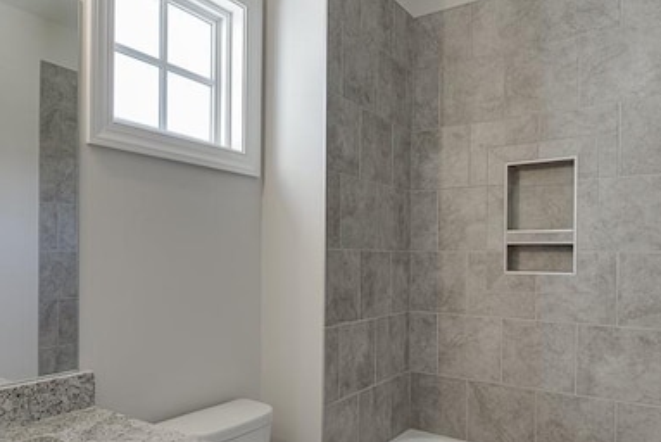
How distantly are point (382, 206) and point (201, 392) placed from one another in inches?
44.1

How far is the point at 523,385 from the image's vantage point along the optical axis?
88.3 inches

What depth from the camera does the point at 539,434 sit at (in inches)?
86.3

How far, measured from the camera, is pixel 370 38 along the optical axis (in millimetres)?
2267

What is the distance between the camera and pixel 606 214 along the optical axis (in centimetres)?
212

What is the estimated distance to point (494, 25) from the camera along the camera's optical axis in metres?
2.42

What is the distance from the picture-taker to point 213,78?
6.77 feet

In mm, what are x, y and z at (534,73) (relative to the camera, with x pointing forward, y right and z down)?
(2314, 873, -630)

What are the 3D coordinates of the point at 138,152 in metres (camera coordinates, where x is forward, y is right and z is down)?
(1.61, -0.62, -0.21)

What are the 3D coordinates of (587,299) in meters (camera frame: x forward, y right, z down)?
(2.14, 1.05, 0.33)

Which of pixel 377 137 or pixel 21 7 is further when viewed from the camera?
pixel 377 137

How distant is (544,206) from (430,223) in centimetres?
50

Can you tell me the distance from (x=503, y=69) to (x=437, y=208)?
67 cm

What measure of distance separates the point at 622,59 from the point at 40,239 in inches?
86.9

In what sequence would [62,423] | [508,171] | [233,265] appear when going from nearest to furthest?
[62,423], [233,265], [508,171]

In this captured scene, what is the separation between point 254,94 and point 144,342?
1.08m

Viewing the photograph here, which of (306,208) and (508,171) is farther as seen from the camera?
(508,171)

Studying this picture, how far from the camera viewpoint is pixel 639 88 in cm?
210

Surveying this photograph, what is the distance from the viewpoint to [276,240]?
2.08 m

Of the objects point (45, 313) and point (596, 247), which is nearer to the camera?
point (45, 313)

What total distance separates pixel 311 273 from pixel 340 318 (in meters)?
0.22

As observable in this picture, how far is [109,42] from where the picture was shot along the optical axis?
60.4 inches

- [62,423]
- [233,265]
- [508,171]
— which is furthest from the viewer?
[508,171]
